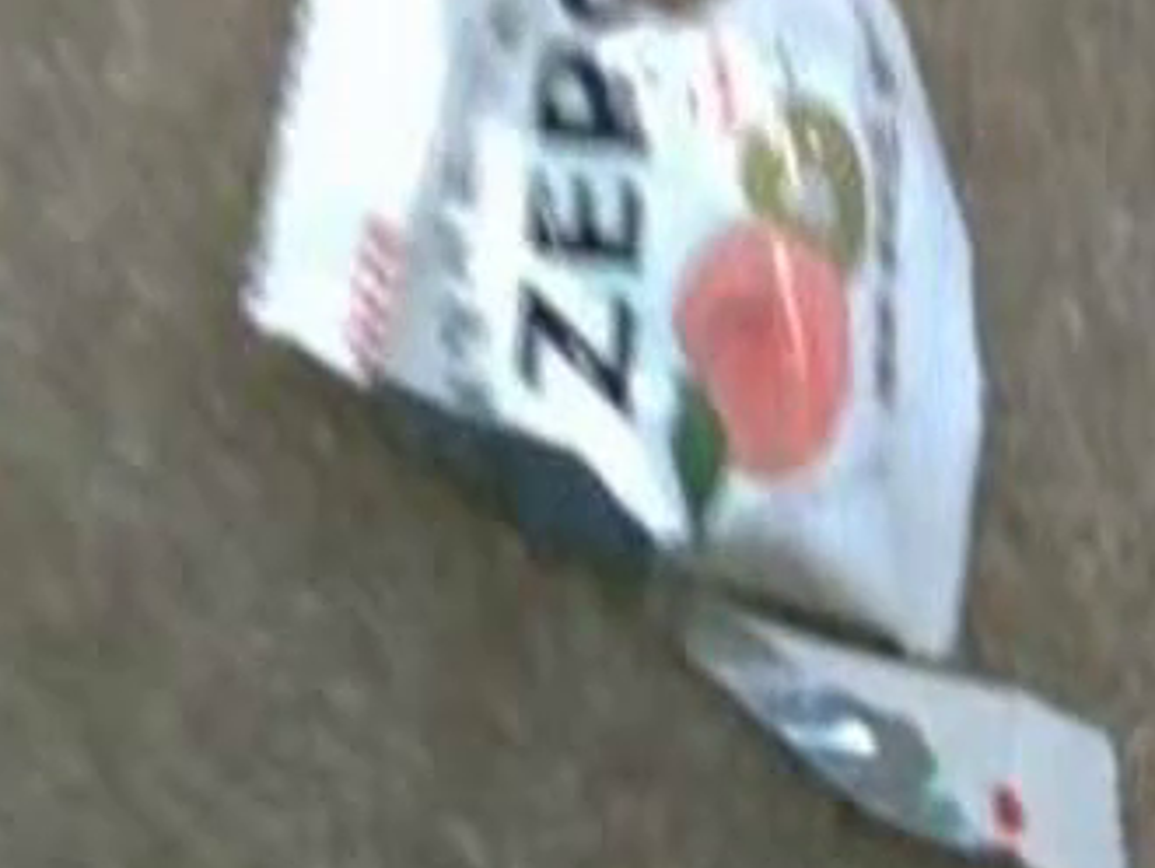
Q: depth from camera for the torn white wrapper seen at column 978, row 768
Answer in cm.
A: roughly 18.4 cm
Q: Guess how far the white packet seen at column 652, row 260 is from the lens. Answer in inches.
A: roughly 7.5 in
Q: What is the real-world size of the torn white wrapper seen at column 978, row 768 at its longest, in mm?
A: roughly 49 mm
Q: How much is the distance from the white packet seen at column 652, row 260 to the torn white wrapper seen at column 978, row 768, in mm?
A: roughly 55 mm
